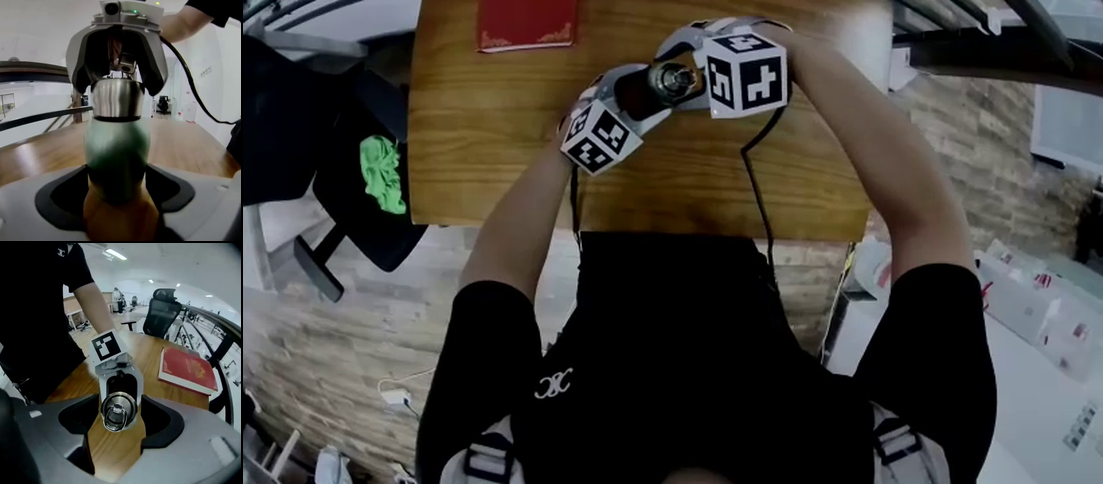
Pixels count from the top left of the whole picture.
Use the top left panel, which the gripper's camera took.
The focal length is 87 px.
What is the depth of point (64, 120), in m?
1.811
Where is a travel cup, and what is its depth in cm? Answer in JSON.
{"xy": [116, 145], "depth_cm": 7.3}
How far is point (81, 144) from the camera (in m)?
0.220
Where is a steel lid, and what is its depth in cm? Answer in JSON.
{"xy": [116, 99], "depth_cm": 7.1}
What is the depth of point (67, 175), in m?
0.071
